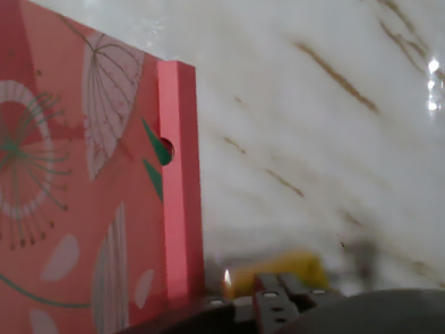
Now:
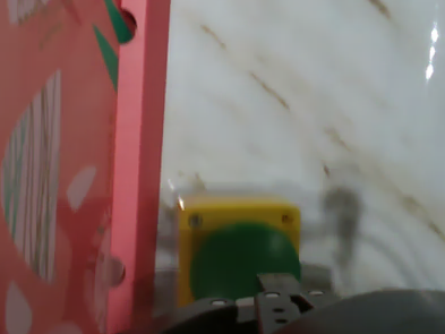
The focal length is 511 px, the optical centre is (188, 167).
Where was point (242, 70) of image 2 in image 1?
[261, 169]
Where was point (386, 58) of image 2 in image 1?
[380, 145]
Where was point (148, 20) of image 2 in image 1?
[182, 143]
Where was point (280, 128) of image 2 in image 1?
[298, 213]
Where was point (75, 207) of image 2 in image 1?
[141, 305]
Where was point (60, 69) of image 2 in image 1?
[122, 200]
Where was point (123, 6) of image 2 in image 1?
[162, 136]
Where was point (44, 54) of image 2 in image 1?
[112, 194]
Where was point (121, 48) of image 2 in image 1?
[163, 168]
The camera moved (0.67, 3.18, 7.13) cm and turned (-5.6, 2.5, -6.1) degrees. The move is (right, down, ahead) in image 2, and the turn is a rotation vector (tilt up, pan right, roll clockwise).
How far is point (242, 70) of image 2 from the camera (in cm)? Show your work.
Match in image 1: (261, 169)
Lens distortion: small
Corrected for the turn = (261, 169) rotated by (5.6, -2.5, 6.1) degrees = (241, 126)
Parallax in y = 126 - 70 = 56 px
Pixels from centre = 126 - 167 = -41 px
Depth = (focal length * move down - pixels from centre * move ahead) / parallax = (511 * 3.18 - (-41) * 7.13) / 56 = (1624.98 - (-292.33)) / 56 = 1917.31 / 56 = 34.2 cm
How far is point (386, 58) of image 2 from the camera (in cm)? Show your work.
Match in image 1: (380, 145)
Lens distortion: small
Corrected for the turn = (380, 145) rotated by (5.6, -2.5, 6.1) degrees = (360, 115)
Parallax in y = 115 - 58 = 57 px
Pixels from centre = 115 - 167 = -52 px
Depth = (focal length * move down - pixels from centre * move ahead) / parallax = (511 * 3.18 - (-52) * 7.13) / 57 = (1624.98 - (-370.76)) / 57 = 1995.74 / 57 = 35.0 cm
